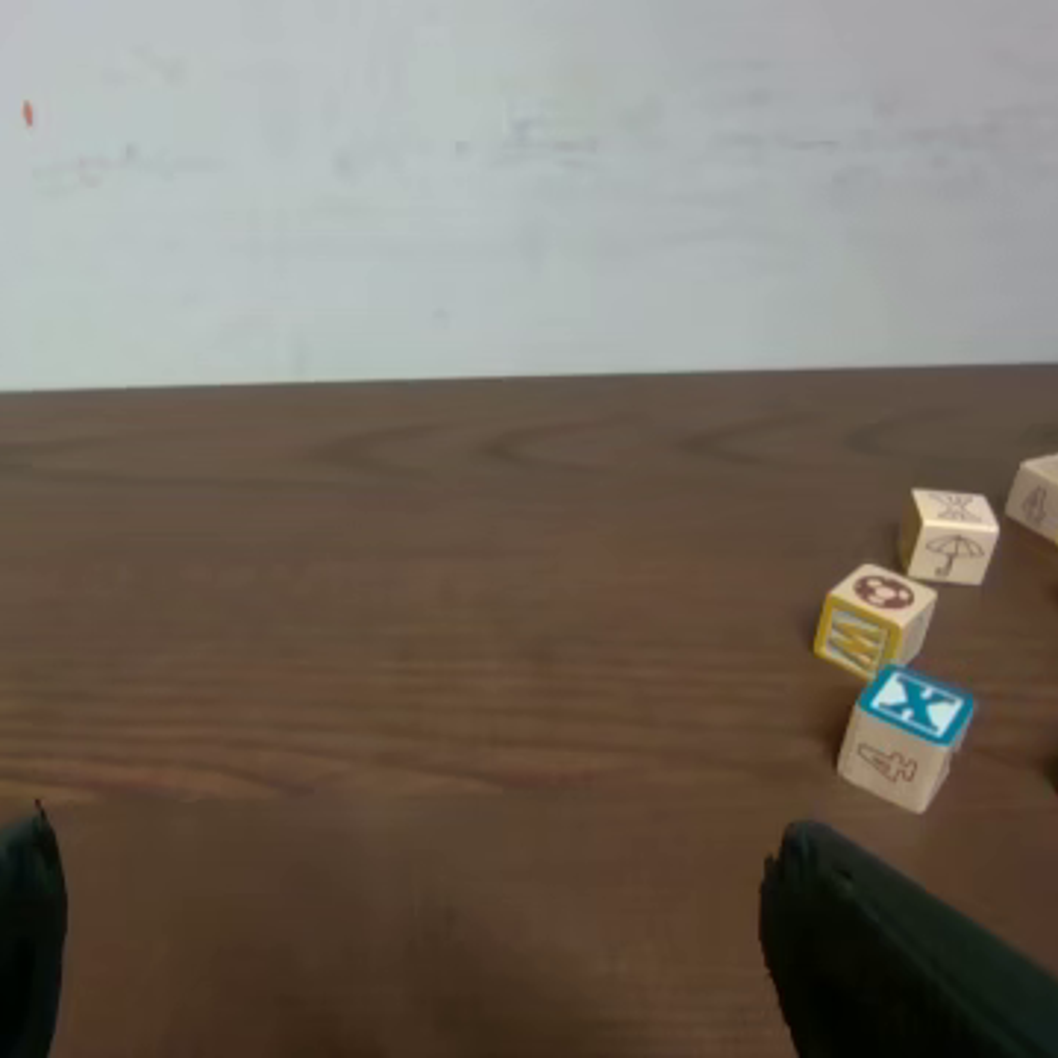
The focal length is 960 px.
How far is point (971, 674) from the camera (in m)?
0.36
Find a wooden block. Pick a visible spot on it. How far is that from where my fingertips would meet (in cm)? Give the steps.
Where the fingertips would meet: at (406, 869), depth ≈ 9.5 cm
Wooden block: at (947, 539), depth ≈ 39.7 cm
Ahead = object depth − fingertip depth = 39.7 − 9.5 = 30.2 cm
Right of the fingertips ≈ 22.3 cm
Down from the fingertips ≈ -3.0 cm
Straight-line distance = √(ahead² + right² + down²) = √(30.2² + 22.3² + (-3.0)²) = 37.7 cm
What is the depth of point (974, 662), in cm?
36.6
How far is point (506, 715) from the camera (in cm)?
34.8
